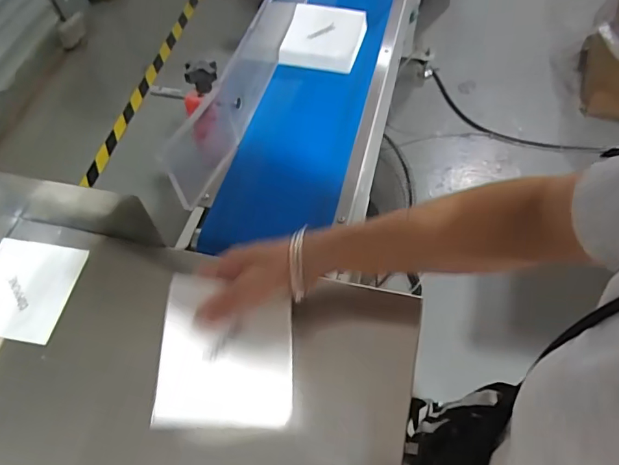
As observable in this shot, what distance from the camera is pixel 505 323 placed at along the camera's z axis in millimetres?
1224

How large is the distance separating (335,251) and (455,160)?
1414 millimetres

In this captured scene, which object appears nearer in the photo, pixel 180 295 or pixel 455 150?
pixel 180 295

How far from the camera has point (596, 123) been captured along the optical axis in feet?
6.038

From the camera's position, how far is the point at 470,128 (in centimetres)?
181.1

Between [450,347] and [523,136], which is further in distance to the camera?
[523,136]

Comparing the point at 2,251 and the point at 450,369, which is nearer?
the point at 2,251

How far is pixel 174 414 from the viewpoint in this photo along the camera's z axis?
1.326ft

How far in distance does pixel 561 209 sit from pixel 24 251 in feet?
1.897

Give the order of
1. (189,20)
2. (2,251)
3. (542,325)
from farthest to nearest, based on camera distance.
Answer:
(189,20)
(542,325)
(2,251)

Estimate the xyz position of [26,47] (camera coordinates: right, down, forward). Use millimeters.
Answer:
(-1199, -784, 1950)

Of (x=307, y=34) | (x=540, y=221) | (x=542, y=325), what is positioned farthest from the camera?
(x=542, y=325)

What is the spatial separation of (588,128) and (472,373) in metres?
1.162

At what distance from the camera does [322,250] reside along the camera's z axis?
0.435 metres

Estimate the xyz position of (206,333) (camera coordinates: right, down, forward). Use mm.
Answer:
(-93, 91, 416)

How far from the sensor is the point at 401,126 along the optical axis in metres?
1.799

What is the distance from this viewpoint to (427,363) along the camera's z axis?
128.3 cm

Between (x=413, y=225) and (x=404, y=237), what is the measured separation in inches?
0.53

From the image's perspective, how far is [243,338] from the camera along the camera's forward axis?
42.3 centimetres

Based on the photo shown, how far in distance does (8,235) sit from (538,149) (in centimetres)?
174.8

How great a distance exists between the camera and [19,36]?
192.1cm

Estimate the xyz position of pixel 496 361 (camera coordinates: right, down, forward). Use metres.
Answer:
(0.506, 0.349, 1.249)

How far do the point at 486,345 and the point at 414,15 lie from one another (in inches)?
45.78
